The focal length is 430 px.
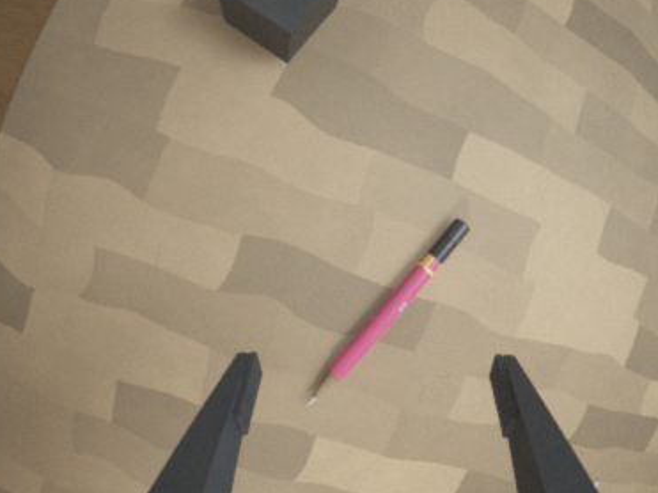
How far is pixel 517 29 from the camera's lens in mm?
236

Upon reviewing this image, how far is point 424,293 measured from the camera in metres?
0.246

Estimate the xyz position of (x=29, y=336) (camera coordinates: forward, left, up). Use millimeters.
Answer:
(218, 187, -54)

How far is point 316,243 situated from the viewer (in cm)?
23.5

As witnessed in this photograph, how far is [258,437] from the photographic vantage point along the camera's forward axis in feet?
0.795

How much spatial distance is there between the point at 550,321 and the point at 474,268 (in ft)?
0.240

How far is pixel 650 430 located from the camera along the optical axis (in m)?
0.289

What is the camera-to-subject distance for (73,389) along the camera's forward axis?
22.5 centimetres

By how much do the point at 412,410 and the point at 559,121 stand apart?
21.2cm

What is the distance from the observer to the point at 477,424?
26.1 cm

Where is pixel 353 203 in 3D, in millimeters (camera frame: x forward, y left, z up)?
(235, -14, 24)

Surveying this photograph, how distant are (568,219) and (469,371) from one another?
0.121 metres

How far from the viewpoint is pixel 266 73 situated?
8.74 inches
